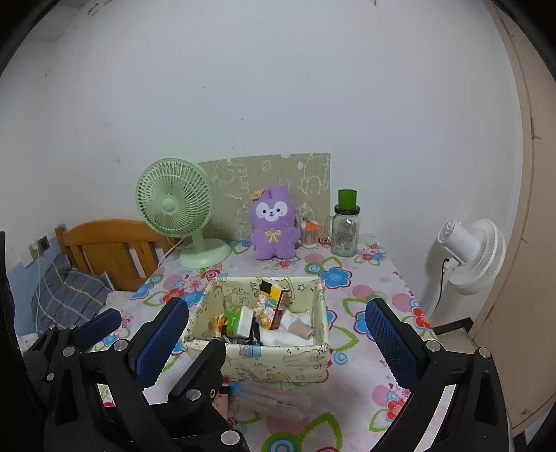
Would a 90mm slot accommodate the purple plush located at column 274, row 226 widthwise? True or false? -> false
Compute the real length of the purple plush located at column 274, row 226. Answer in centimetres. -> 21.9cm
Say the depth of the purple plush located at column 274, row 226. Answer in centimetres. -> 59.4cm
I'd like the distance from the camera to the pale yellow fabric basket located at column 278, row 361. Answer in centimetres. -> 23.7cm
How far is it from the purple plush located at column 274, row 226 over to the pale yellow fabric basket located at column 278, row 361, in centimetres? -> 40.4cm
